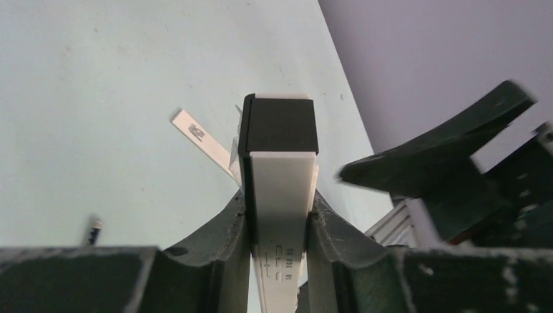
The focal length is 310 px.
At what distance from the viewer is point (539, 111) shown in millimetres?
602

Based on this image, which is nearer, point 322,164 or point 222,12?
point 222,12

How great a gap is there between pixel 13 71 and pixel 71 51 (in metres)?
0.065

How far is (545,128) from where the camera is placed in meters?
0.174

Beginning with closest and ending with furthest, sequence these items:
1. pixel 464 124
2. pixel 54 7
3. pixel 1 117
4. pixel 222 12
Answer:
pixel 464 124, pixel 1 117, pixel 54 7, pixel 222 12

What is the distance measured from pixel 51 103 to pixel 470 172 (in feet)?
1.374

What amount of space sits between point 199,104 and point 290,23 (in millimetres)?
353

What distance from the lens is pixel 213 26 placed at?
0.546m

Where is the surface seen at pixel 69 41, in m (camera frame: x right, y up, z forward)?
(-0.255, 0.141, 0.381)

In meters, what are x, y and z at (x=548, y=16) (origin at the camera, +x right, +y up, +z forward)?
(0.519, 0.266, 0.567)

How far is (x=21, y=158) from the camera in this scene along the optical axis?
32.1cm

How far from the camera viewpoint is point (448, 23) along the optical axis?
68.0 centimetres

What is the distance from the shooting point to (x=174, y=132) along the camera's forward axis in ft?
1.455

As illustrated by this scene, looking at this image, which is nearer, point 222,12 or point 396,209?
point 222,12

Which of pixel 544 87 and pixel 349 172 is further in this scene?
pixel 544 87

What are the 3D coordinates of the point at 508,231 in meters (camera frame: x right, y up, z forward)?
(0.138, -0.045, 0.178)

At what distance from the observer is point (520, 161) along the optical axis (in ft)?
0.611

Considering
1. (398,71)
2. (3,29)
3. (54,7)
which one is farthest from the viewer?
(398,71)

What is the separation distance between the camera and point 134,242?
1.221 feet

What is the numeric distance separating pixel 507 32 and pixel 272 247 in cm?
74.3

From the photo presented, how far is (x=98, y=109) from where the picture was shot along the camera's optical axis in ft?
1.259

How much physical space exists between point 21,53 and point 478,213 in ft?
1.521
